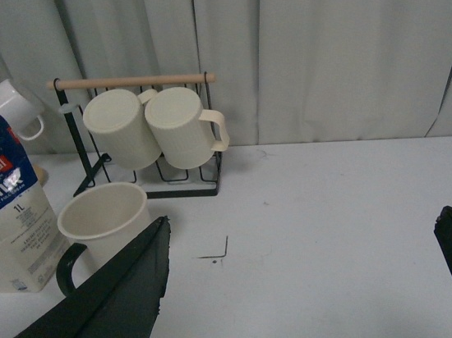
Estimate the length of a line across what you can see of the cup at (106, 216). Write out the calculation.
Physical span ≈ 8.8 cm
Endpoints: (75, 242), (141, 189)
Span in the image = sqrt((141 - 75)^2 + (242 - 189)^2) = 85 px
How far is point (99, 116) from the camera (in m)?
0.420
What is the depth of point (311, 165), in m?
0.590
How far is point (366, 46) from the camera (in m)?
0.534
